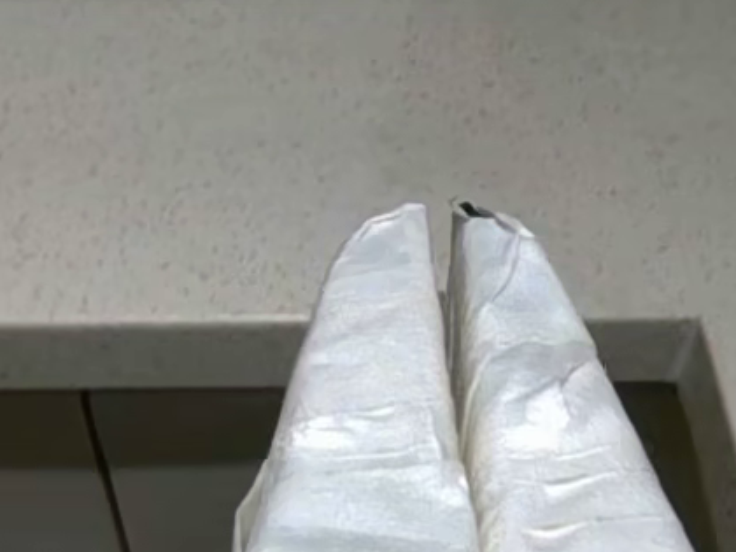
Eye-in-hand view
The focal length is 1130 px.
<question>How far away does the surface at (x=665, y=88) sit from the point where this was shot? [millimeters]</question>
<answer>Around 433 millimeters.</answer>
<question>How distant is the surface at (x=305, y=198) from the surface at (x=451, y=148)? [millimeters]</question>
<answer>Around 58 millimeters.</answer>
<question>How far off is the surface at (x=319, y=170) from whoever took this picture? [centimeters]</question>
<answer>Around 40.6 centimeters.</answer>
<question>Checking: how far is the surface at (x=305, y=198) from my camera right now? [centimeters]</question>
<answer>Around 39.7 centimeters.</answer>
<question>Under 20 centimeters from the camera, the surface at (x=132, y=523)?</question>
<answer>No.</answer>
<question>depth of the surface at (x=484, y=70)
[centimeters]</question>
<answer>Around 43.9 centimeters.</answer>
